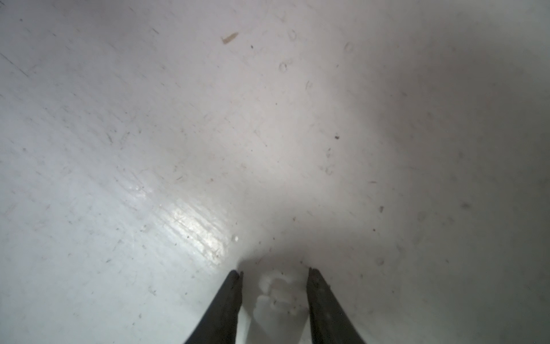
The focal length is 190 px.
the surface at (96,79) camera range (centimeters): 9.2
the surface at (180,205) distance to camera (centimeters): 9.5
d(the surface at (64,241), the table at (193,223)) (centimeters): 6.5
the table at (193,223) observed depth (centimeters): 9.5
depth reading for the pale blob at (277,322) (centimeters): 9.8
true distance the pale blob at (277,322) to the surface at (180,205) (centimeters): 7.4
